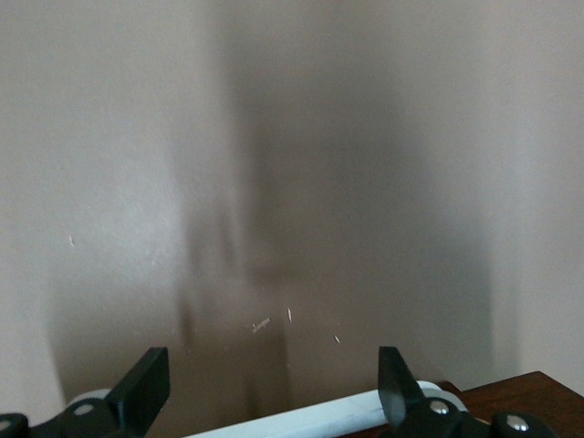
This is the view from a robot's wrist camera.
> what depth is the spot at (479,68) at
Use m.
About 0.287 m
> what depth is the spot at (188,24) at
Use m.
About 0.242 m
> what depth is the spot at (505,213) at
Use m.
About 0.310 m
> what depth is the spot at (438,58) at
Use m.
About 0.280 m
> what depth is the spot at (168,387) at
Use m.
About 0.152 m
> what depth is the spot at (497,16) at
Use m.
About 0.285 m
